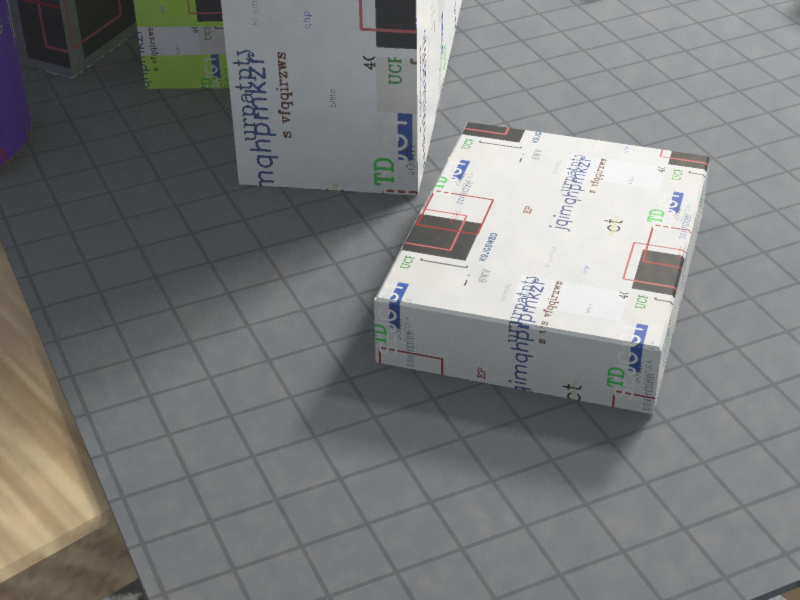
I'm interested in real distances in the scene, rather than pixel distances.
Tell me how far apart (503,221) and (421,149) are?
0.061 meters

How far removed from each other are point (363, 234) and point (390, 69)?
5.0cm

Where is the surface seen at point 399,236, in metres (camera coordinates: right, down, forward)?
(0.000, -0.019, 0.427)

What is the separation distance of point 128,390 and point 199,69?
0.160m

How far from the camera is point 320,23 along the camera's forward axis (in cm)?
41.1

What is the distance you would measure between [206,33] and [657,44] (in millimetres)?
164

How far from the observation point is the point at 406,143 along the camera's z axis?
0.432 m

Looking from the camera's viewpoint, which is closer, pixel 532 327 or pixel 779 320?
pixel 532 327

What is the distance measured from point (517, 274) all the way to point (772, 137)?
0.140 meters

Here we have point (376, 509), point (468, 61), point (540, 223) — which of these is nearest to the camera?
point (376, 509)

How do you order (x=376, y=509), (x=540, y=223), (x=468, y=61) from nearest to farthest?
(x=376, y=509) < (x=540, y=223) < (x=468, y=61)

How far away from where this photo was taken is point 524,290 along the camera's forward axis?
0.368 meters

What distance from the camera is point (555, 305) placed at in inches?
14.28

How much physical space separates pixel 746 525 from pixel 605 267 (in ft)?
0.261

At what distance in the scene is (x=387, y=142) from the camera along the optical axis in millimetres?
433

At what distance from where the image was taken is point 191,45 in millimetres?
489

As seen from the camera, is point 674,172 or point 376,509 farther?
point 674,172

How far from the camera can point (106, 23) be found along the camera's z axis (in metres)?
0.515

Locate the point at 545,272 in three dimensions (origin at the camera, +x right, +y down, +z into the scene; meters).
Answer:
(0.038, -0.007, 0.374)

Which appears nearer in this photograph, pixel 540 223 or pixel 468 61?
pixel 540 223

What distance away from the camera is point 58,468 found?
1.161ft

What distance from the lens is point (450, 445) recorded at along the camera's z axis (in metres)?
0.355

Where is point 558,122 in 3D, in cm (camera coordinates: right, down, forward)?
(5.3, -6.0, 47.8)
